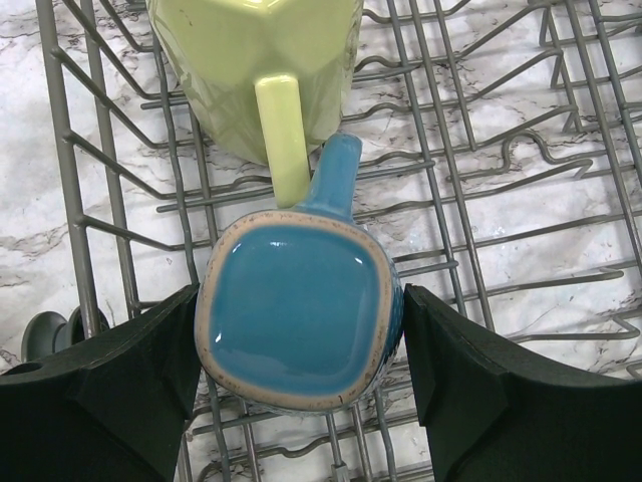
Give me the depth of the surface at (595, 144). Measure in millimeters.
243 mm.
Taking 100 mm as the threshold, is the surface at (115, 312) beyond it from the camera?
Yes.
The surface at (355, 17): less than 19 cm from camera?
Yes.
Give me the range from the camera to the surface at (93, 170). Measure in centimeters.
22.1 cm.
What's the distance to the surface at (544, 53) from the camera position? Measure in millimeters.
245 mm.
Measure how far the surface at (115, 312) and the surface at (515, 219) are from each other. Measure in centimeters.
23.5 cm.
